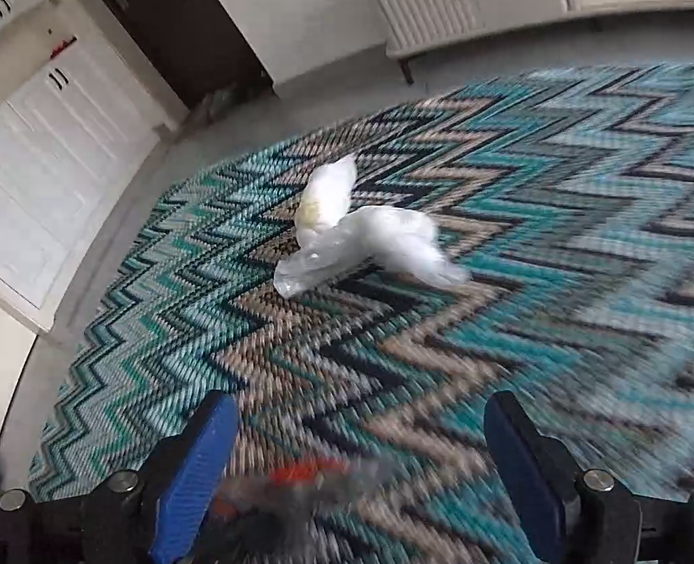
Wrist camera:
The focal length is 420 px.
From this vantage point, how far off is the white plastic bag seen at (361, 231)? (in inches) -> Roughly 8.6 in.
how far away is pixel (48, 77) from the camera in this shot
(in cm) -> Roughly 176.5 cm.
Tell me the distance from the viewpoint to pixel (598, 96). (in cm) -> Roughly 23.5 cm.
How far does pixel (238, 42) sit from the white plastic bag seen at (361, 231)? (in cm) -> Roughly 244.1 cm.
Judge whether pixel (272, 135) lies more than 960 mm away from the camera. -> Yes.
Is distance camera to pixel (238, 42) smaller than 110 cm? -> No.
